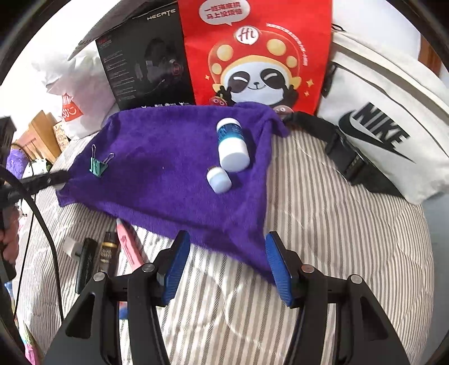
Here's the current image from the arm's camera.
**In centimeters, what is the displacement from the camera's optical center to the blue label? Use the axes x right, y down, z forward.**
(0.3, -7.6, 21.5)

